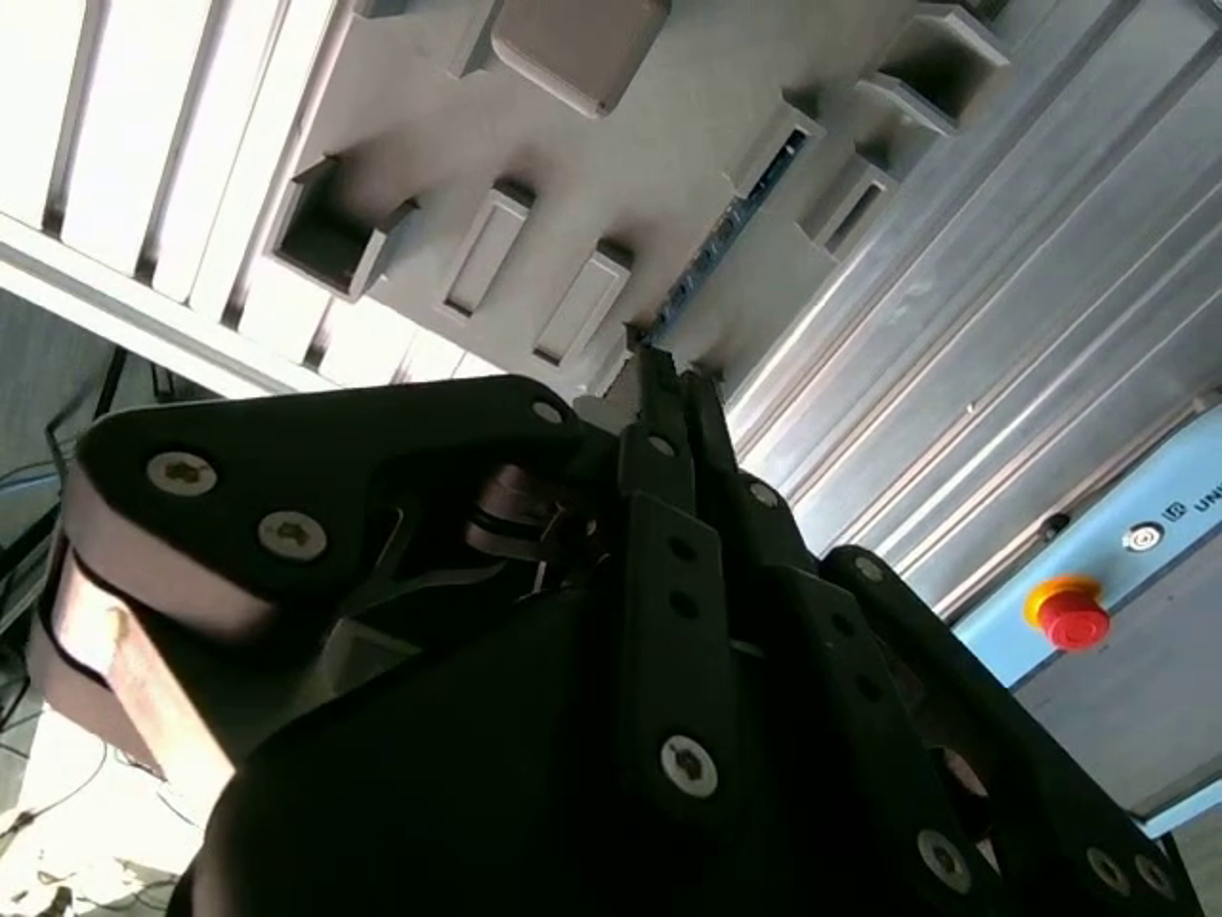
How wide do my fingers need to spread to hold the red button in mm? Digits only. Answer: 26
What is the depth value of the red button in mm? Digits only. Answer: 357
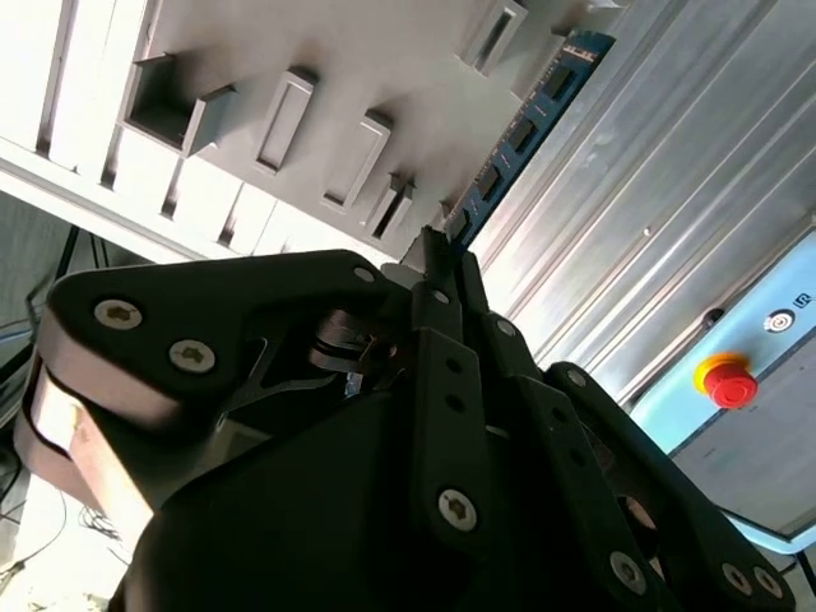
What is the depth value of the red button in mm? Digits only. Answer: 322
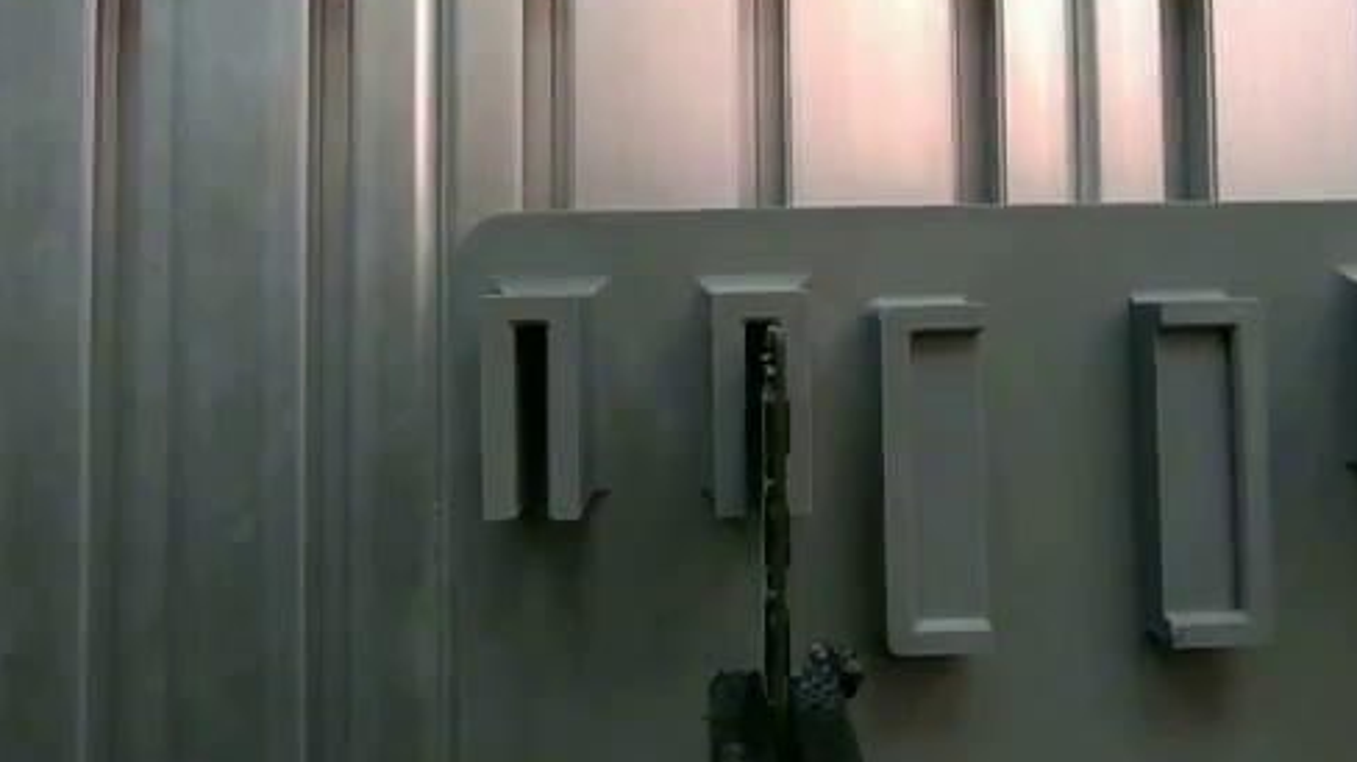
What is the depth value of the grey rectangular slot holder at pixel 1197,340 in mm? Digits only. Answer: 187
